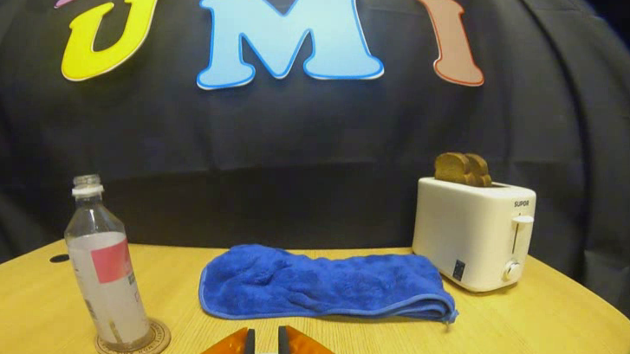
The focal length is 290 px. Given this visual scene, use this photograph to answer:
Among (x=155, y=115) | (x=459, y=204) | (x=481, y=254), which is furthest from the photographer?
(x=155, y=115)

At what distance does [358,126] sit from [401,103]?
0.113 meters

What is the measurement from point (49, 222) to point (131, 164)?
32.8 centimetres

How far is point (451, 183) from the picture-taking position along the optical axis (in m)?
0.397

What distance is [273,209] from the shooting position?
20.65 inches

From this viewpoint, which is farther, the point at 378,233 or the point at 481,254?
the point at 378,233

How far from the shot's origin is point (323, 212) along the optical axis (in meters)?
0.530

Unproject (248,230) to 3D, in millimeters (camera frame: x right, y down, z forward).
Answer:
(-131, 120, 526)

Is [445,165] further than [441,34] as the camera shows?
No

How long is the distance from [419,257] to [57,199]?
0.817m

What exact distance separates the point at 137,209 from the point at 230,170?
0.787 feet

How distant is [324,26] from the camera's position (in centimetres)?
51.7

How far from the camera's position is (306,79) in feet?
1.686

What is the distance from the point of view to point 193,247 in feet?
1.720

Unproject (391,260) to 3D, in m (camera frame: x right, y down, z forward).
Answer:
(0.119, 0.136, 0.390)

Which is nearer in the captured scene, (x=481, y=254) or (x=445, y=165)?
(x=481, y=254)

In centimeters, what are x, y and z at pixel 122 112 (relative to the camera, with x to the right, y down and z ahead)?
(-40.6, -17.7, 48.7)

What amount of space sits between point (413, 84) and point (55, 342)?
0.746 m

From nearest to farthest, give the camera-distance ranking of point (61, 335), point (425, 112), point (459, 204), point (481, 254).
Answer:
point (61, 335) < point (481, 254) < point (459, 204) < point (425, 112)

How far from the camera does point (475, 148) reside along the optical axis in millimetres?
560

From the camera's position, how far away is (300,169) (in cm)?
52.1

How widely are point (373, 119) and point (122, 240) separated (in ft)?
1.563

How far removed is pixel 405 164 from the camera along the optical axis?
536 millimetres
